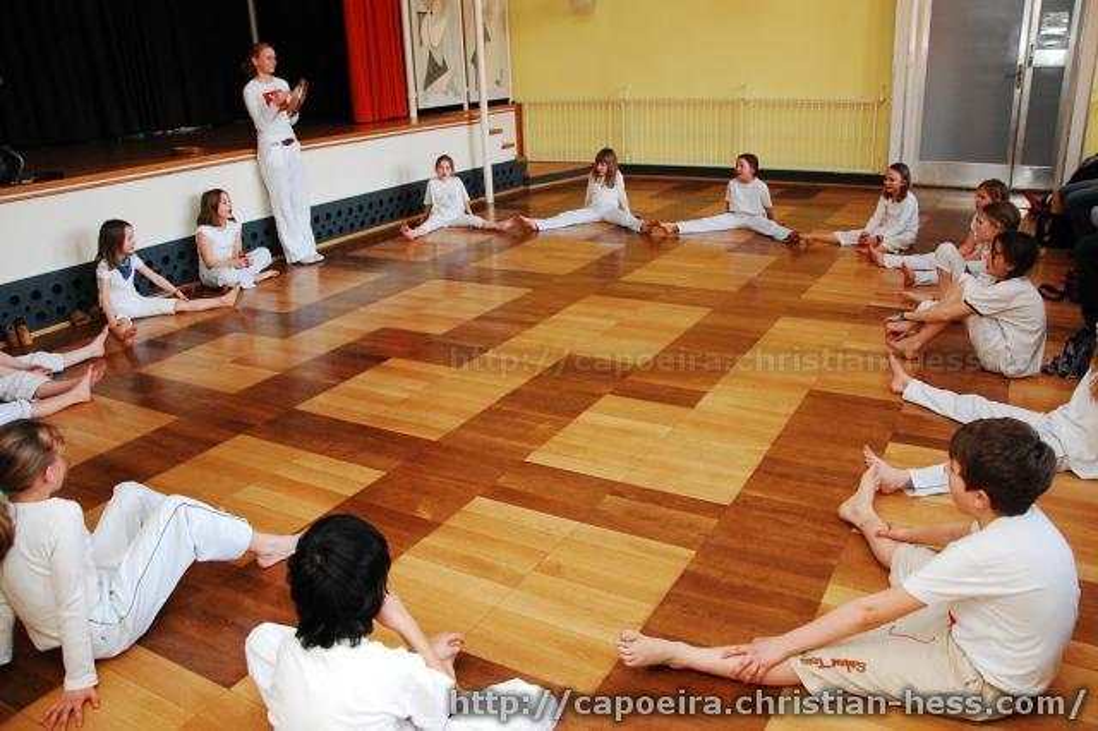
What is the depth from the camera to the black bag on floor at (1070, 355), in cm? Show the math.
Edge pixels: (1097, 323), (1052, 375)
True size across the view ≈ 28.7 cm
Size in the image = √((1097 − 1052)² + (375 − 323)²) = 69 px
Focal length ≈ 880 px
Distance = focal length × true size / size in the image = 880 × 28.7 / 69 = 366.0 cm
